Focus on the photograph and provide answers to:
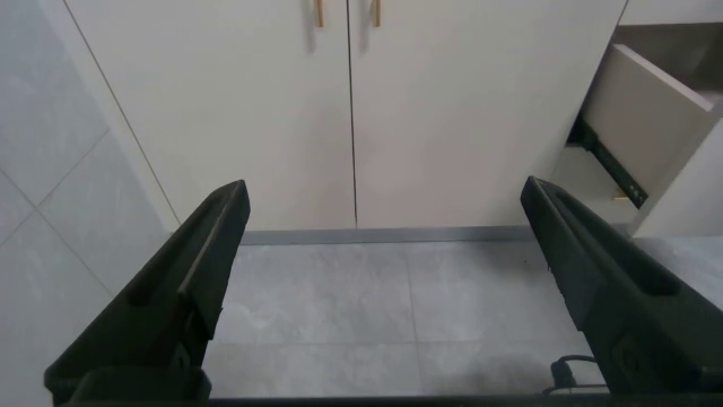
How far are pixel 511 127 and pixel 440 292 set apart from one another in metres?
0.40

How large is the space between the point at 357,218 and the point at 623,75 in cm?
54.9

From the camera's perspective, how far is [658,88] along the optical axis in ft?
1.66

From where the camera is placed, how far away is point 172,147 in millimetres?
681

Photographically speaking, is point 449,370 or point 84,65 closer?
point 84,65

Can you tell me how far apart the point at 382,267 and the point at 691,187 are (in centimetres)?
59.9

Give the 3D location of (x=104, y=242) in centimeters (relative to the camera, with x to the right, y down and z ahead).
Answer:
(-45.1, 6.1, 64.5)

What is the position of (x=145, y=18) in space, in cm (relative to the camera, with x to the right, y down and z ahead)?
(-31.0, -27.3, 52.7)

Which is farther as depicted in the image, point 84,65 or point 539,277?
point 539,277

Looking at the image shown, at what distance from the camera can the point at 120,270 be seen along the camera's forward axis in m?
0.69

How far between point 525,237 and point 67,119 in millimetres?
982

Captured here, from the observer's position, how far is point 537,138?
0.70m

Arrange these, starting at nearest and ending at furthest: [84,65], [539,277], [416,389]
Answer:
1. [84,65]
2. [416,389]
3. [539,277]

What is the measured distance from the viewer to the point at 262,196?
778 millimetres

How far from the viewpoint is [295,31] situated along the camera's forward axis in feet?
1.81

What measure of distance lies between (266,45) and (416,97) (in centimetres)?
25.8

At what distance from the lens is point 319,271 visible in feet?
2.94

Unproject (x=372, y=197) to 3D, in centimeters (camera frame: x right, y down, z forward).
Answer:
(2.6, -2.2, 79.3)

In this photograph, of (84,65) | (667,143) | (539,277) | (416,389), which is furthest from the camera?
(539,277)

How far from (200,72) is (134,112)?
5.76 inches

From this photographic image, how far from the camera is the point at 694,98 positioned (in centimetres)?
46.1

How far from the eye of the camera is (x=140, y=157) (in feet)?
2.27

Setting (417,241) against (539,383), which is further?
(417,241)
